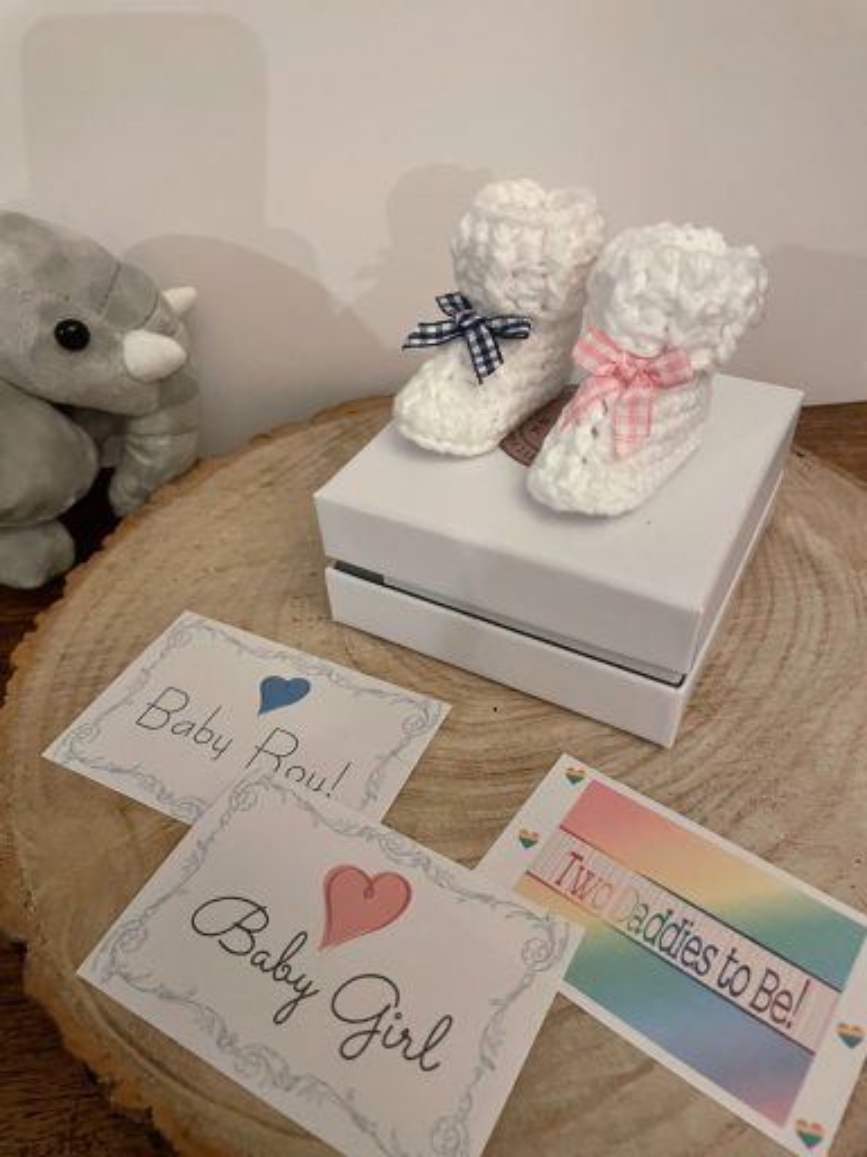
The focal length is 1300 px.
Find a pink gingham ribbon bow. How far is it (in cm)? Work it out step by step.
Location: (624, 385)
Edges: (561, 414), (692, 369)
Span in the image = sqrt((692 - 561)^2 + (414 - 369)^2) = 139 px
True span: about 3.9 cm
Distance from the camera = focal length * true span / span in the image = 1300 * 3.9 / 139 = 36.5 cm
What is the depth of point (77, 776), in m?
0.376
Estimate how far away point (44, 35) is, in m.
0.446
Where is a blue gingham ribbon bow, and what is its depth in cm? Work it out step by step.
Location: (470, 333)
Edges: (418, 326), (527, 335)
Span in the image = sqrt((527 - 418)^2 + (335 - 326)^2) = 109 px
True span: about 3.3 cm
Distance from the camera = focal length * true span / span in the image = 1300 * 3.3 / 109 = 39.4 cm
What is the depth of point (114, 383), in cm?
46.6
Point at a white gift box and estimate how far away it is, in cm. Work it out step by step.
Location: (556, 566)
Edges: (326, 579), (750, 552)
Span in the image = sqrt((750 - 326)^2 + (579 - 552)^2) = 425 px
True span: about 12.3 cm
Distance from the camera = focal length * true span / span in the image = 1300 * 12.3 / 425 = 37.6 cm
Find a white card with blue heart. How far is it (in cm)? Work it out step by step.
Location: (247, 726)
Edges: (75, 721), (436, 726)
Span in the image = sqrt((436 - 75)^2 + (726 - 721)^2) = 361 px
True span: about 10.8 cm
Distance from the camera = focal length * true span / span in the image = 1300 * 10.8 / 361 = 38.9 cm
